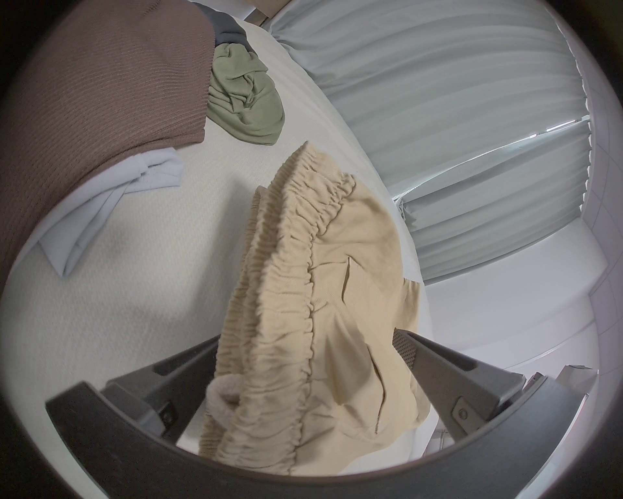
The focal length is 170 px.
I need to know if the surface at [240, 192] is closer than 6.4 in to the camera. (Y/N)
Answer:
Y
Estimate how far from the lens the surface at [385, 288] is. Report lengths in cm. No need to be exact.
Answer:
18 cm
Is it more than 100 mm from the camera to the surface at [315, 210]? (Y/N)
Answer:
N
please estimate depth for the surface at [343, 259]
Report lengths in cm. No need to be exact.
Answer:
12 cm
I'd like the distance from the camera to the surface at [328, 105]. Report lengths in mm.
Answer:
608 mm
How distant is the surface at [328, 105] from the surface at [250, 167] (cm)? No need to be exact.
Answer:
76 cm
